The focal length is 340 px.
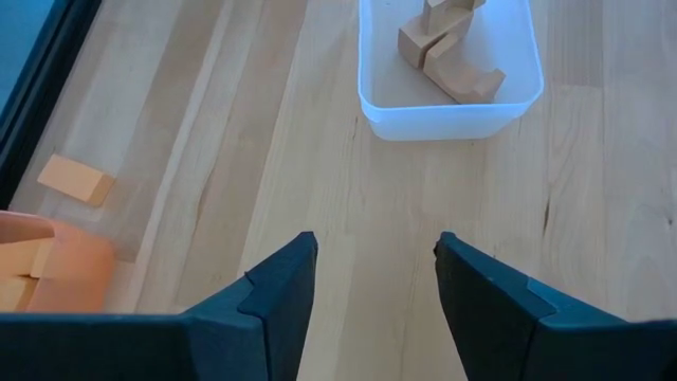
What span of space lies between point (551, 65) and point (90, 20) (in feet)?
1.601

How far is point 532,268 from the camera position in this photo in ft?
0.853

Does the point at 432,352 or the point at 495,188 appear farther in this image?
the point at 495,188

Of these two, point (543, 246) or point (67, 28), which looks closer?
point (543, 246)

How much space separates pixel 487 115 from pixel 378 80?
0.112 m

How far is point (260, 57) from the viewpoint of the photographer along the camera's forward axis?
34.6 cm

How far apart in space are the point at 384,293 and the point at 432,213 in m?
0.075

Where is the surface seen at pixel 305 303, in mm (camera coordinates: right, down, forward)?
(-9, 28, 89)

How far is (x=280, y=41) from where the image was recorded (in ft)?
1.147

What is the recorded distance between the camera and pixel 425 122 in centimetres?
25.9

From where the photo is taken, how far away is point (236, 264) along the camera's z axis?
28.1cm

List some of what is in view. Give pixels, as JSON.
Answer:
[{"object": "clear bin", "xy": [450, 101]}]

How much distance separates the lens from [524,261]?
0.859ft

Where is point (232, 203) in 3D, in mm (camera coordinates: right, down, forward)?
(-95, 9, 299)

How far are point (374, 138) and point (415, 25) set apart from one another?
0.105 m

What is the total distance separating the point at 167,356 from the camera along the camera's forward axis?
0.118 feet

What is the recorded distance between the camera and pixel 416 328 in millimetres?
254

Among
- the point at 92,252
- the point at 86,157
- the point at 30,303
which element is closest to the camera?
the point at 30,303
